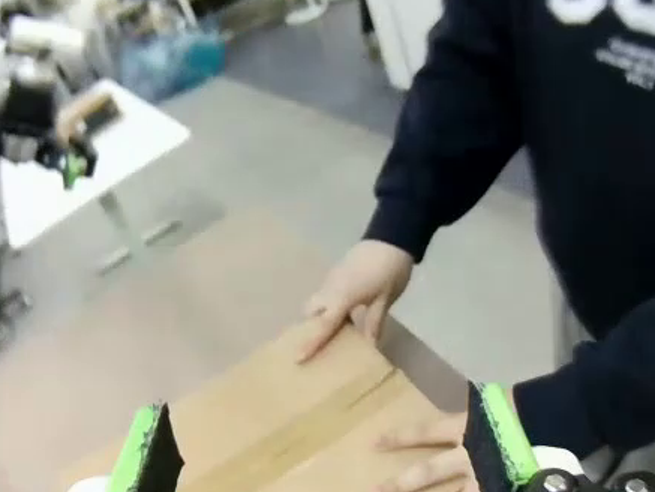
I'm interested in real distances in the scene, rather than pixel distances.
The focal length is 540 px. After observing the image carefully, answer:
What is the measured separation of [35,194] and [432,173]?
1.424 metres

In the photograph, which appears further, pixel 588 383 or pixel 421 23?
pixel 421 23

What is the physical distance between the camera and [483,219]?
2.069m

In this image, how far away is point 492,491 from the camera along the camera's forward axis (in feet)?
0.377

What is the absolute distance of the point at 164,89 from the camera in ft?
13.734

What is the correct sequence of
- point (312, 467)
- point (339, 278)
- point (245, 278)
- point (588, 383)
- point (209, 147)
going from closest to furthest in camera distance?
point (588, 383)
point (312, 467)
point (339, 278)
point (245, 278)
point (209, 147)

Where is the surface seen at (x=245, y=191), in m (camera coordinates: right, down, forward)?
(-0.412, -0.277, 2.723)

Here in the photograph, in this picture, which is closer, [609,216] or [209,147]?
[609,216]

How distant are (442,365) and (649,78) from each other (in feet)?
1.226

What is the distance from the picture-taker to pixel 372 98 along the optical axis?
3.122 m

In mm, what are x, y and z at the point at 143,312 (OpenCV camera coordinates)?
(-288, 103, 819)

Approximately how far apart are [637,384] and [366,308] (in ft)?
0.935

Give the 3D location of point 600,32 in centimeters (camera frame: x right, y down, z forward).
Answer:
(20.4, -16.1, 35.3)

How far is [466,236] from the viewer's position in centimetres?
203.0

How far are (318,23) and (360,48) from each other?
1012mm

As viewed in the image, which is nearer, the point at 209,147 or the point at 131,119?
the point at 131,119

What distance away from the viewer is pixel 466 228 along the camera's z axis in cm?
205.7

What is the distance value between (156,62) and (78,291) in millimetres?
2361

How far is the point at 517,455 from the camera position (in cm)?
10.7

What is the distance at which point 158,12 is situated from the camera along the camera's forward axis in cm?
458.1

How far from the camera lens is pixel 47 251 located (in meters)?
2.882

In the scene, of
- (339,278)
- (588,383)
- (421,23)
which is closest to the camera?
(588,383)

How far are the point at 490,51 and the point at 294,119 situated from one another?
9.119 feet
